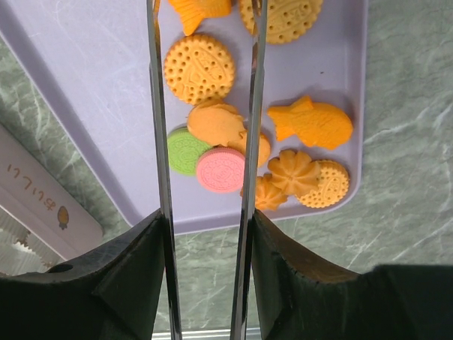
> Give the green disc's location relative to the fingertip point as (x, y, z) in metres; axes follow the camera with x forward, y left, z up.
0.087, 0.021, 0.043
